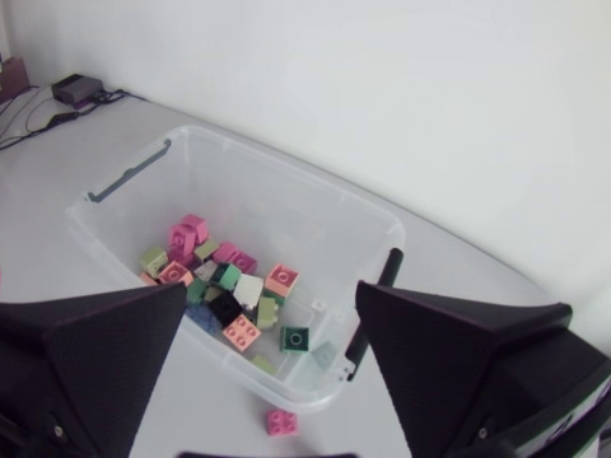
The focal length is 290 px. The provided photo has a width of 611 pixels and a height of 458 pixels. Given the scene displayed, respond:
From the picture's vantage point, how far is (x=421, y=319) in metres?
0.069

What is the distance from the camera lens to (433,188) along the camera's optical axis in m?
0.504

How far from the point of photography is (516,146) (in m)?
0.370

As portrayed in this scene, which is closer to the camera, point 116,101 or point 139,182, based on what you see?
point 139,182

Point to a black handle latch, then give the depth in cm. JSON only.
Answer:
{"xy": [392, 269], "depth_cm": 22.3}

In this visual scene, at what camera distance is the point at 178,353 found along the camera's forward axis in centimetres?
30.9

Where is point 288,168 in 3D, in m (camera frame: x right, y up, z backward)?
(-0.017, 0.061, -0.289)

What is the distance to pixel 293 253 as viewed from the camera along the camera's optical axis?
354 mm

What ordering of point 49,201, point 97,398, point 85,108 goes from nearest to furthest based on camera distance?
point 97,398
point 49,201
point 85,108

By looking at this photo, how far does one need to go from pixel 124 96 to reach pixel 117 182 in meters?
0.665

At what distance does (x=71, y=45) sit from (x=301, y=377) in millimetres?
1289

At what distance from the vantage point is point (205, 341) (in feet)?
0.548

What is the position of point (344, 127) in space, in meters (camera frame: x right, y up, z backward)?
(0.075, 0.186, -0.511)

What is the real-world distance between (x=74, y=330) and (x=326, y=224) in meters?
0.273

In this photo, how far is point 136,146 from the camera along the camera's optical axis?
54.5cm

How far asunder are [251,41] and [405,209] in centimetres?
44.3

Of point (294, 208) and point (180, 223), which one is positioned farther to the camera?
point (180, 223)

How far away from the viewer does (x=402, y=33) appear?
34.8cm
